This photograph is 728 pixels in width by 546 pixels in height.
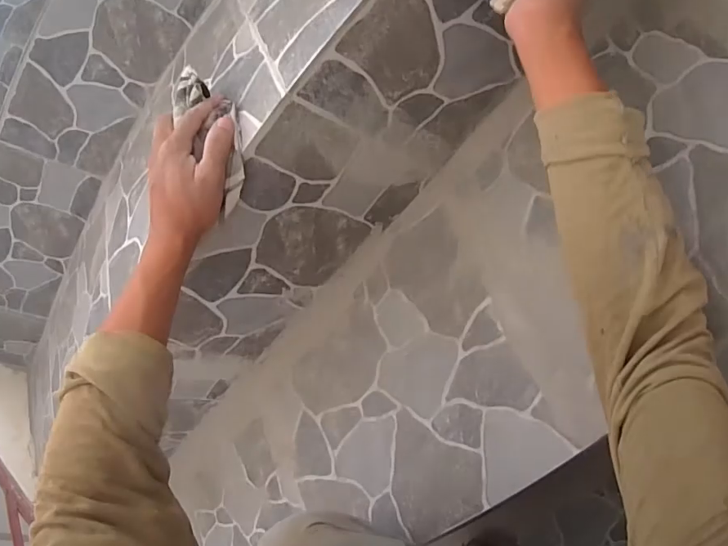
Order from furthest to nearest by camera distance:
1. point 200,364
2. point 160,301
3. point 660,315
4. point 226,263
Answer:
point 200,364 → point 226,263 → point 160,301 → point 660,315

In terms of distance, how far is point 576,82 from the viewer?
1.020 feet

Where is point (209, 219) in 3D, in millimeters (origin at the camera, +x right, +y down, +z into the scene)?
(-143, -47, 448)

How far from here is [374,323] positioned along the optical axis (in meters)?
0.596

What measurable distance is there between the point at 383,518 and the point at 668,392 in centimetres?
38.5

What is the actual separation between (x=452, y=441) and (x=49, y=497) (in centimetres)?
37.6

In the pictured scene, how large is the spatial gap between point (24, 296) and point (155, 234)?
70.4 cm

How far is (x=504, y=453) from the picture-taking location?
1.480 feet

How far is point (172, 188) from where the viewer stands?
43.1 cm

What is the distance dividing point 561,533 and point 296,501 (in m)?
0.363

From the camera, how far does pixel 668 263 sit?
0.937 ft

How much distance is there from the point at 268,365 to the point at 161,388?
1.158ft

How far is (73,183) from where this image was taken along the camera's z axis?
0.750m

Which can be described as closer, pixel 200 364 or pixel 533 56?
pixel 533 56

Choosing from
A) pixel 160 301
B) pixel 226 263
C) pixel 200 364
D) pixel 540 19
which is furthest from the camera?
pixel 200 364

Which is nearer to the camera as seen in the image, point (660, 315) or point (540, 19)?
point (660, 315)

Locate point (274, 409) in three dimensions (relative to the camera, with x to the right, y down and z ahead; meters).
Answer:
(-0.130, 0.197, 0.703)

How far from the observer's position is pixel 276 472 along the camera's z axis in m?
0.679

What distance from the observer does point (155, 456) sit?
1.140 ft

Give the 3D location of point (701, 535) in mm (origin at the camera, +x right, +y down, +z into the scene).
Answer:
(153, 130, 175)

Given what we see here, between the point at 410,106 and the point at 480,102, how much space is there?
0.085 m

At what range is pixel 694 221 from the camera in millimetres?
362
